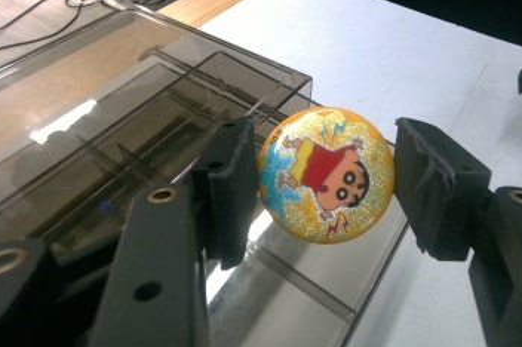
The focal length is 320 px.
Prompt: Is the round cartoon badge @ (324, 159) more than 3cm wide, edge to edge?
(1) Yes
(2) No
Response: (1) Yes

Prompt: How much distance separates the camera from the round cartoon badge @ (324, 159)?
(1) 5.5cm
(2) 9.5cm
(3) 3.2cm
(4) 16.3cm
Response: (2) 9.5cm

